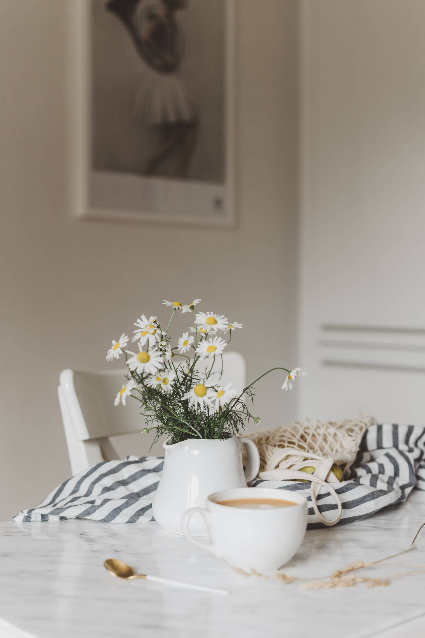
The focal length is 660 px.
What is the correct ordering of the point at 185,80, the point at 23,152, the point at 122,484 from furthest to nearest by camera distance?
the point at 185,80 → the point at 23,152 → the point at 122,484

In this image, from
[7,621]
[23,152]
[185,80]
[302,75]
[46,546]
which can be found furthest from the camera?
[302,75]

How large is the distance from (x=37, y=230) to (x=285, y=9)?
129 centimetres

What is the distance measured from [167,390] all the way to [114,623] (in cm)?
25

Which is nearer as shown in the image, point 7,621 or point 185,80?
point 7,621

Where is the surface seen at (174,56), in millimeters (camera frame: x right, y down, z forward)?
(-118, -805, 2039)

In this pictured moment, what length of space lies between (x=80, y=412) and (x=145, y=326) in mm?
375

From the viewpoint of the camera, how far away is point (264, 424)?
2.31 meters

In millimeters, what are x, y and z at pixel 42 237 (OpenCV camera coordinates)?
(-455, -218, 1781)

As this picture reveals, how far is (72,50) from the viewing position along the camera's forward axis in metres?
1.82

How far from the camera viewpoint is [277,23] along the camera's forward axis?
2363 millimetres

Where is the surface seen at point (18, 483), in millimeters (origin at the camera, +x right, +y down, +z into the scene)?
(-511, 433, 1750)

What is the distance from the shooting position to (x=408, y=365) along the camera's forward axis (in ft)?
7.03

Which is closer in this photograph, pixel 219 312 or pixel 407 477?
pixel 407 477

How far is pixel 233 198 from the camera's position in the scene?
2199 millimetres

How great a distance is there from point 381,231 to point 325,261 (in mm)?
247

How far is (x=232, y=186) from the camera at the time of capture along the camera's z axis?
7.20 ft

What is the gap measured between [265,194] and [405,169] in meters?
0.48

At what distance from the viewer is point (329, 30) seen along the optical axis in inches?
92.6

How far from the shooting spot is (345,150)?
2.32 metres

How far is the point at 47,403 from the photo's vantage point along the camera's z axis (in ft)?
5.93

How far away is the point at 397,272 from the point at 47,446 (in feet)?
4.00

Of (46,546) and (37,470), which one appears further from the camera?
(37,470)
